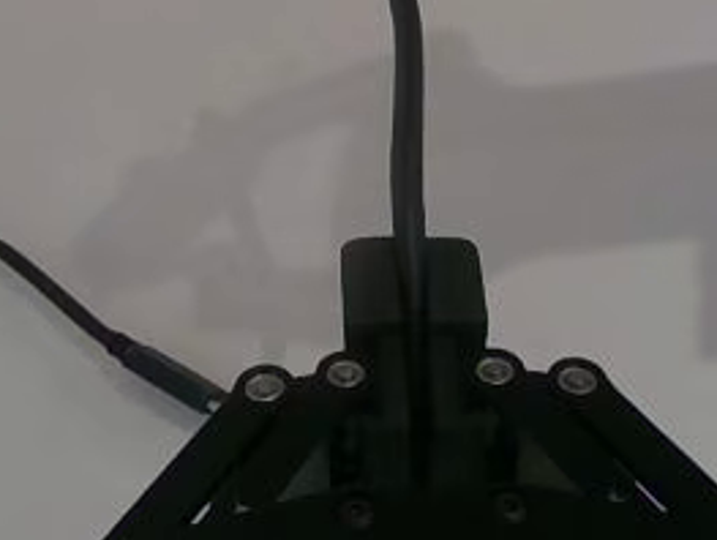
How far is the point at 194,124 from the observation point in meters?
0.329

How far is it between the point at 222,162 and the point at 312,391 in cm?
18.1

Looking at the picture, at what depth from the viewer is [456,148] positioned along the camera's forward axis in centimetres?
30.9

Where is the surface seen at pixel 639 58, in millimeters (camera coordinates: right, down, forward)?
(85, -64, 318)

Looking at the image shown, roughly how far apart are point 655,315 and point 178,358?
122 mm

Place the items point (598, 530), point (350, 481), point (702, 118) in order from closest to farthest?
point (598, 530)
point (350, 481)
point (702, 118)

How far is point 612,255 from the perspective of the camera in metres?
0.283

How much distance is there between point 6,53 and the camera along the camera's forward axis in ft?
1.176

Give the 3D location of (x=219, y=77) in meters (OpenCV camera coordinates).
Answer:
(-0.044, -0.061, 0.338)

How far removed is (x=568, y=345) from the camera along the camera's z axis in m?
0.270

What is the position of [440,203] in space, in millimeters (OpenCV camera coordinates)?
(23, -19, 299)

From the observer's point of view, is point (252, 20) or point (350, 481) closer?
point (350, 481)

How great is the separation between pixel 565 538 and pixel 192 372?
0.177 meters

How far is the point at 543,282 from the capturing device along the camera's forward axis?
0.922 ft

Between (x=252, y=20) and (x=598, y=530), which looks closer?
(x=598, y=530)

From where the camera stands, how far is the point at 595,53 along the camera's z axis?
1.056 feet

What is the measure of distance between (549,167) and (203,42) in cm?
12.4

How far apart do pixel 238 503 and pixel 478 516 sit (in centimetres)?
3.2

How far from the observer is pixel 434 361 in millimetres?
153

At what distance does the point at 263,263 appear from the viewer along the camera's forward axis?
29.6 centimetres

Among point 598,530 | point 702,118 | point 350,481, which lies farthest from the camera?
point 702,118

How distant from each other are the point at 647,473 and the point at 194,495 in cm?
5.5

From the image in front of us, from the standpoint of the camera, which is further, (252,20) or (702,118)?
(252,20)
